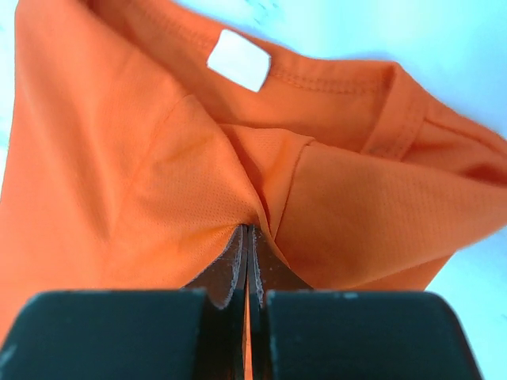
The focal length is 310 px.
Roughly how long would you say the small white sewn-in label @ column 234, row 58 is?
2.6cm.

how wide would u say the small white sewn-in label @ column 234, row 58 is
1.7cm.

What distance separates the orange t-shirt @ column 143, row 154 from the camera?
14.3cm.

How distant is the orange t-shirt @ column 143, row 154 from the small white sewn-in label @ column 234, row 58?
6.0cm.

